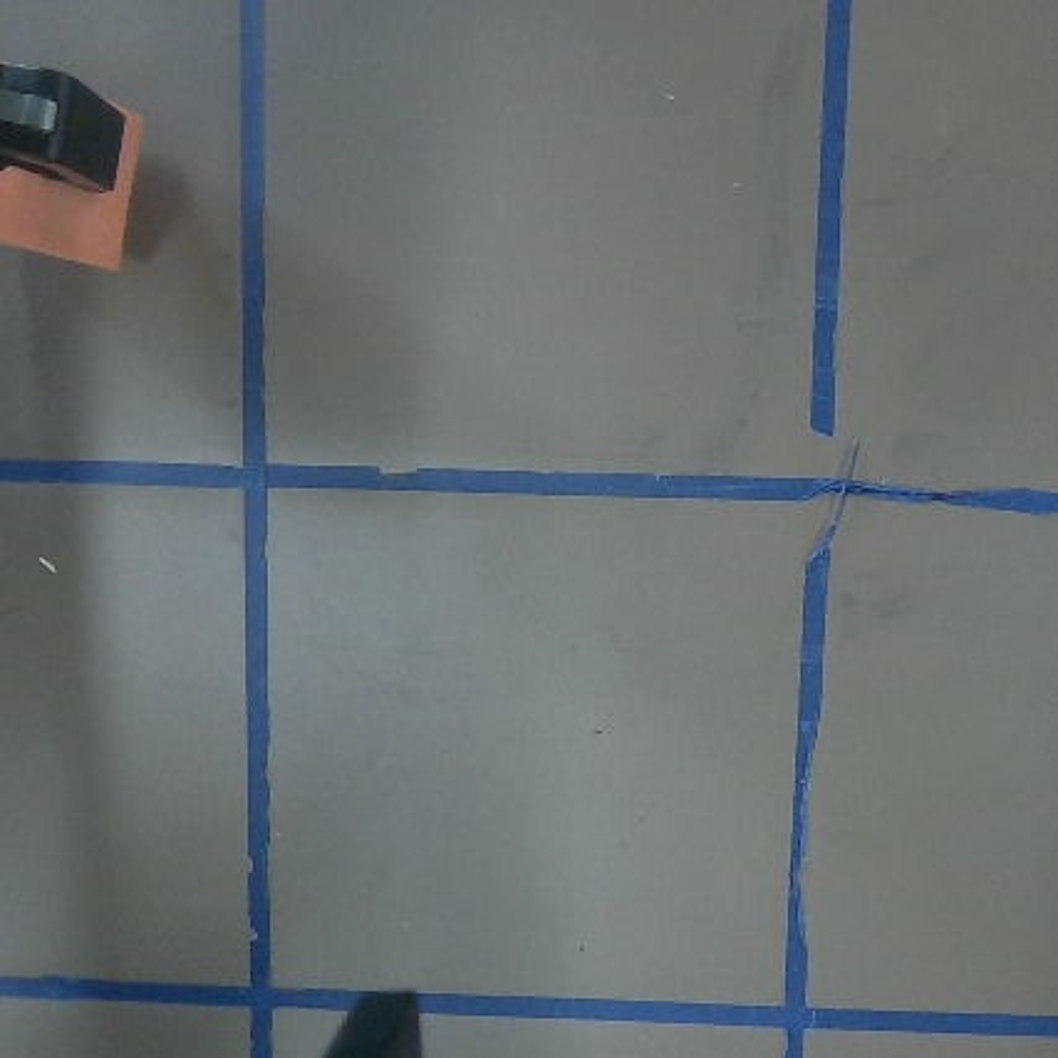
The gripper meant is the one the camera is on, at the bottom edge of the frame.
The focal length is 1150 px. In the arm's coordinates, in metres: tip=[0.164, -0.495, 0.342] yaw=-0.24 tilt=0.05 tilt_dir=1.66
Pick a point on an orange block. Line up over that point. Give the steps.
Orange block: pixel (33, 211)
Spot straight below the gripper: (727, 687)
Offset right in the image: about -0.255 m
Offset up in the image: about 0.193 m
Image right, in the arm's axes = (cos(yaw), sin(yaw)) = (cos(-0.24), sin(-0.24)) = (0.971, -0.238)
Image up, in the arm's axes = (-sin(yaw), cos(yaw)) = (0.238, 0.971)
Move = offset right * image right + offset up * image up = -0.255 * (0.971, -0.238) + 0.193 * (0.238, 0.971) = (-0.202, 0.248) m
New position = tip + move = (0.164, -0.495) + (-0.202, 0.248) = (-0.038, -0.247) m
Length of the move = sqrt((-0.202)^2 + 0.248^2) = 0.320 m
Already lined up (within 0.02 m)? 0.320 >= 0.02, so no
